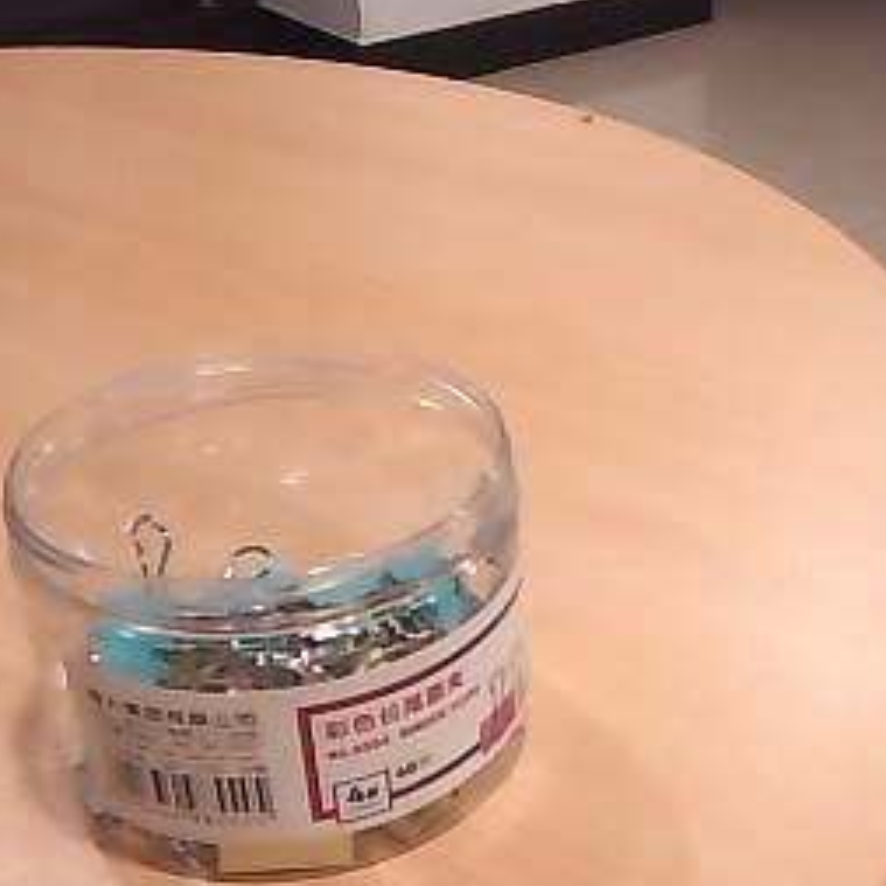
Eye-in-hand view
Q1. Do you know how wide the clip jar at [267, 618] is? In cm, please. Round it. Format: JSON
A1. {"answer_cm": 9}

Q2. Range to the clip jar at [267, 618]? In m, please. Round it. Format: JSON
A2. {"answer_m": 0.28}

